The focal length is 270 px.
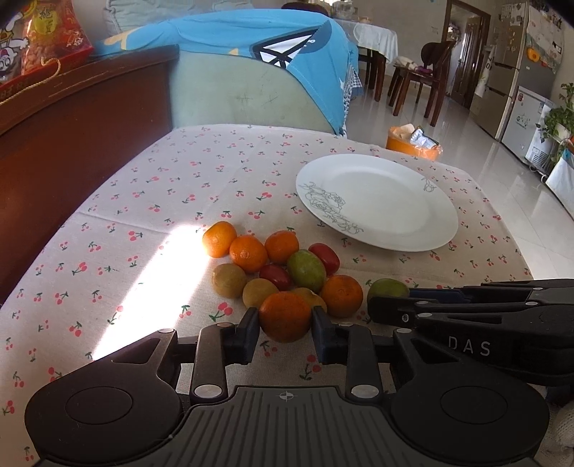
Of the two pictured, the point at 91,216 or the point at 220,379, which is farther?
the point at 91,216

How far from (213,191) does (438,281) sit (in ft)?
0.861

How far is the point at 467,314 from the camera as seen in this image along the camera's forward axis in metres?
0.095

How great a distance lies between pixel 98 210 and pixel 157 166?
114 mm

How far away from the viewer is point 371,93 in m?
2.382

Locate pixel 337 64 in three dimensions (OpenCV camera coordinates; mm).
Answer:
(82, -303, 359)

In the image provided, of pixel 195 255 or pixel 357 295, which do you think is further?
pixel 195 255

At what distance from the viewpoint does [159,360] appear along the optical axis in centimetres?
7.1

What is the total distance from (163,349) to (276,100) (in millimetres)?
439

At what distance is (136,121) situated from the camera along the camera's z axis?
0.349m

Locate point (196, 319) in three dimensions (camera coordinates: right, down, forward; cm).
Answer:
(-6.8, 5.2, 18.7)

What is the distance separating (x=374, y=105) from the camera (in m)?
2.057

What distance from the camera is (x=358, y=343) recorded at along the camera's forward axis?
3.44 inches

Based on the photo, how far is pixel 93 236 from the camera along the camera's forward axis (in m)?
0.231

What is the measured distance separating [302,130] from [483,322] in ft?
1.404

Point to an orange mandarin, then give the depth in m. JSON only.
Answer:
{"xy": [285, 316], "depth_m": 0.139}

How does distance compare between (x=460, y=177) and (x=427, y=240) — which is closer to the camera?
(x=427, y=240)

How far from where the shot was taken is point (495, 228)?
303mm
